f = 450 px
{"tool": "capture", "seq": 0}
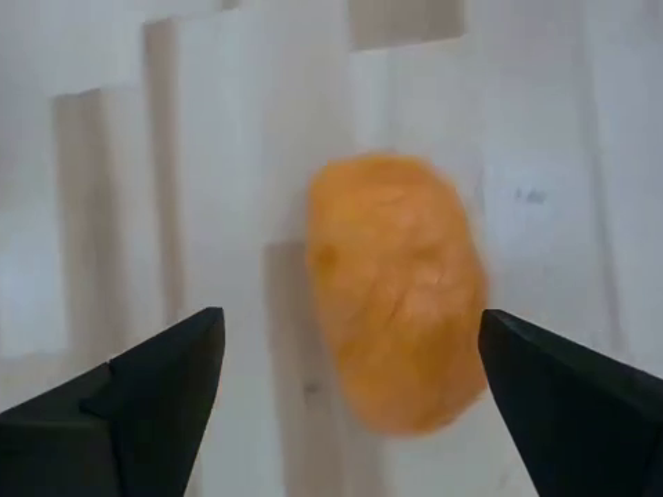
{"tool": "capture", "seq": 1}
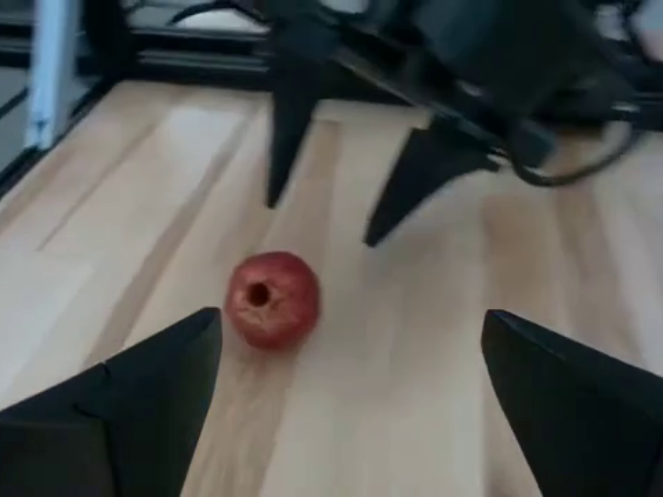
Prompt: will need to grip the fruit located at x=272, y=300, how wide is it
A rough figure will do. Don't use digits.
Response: four centimetres

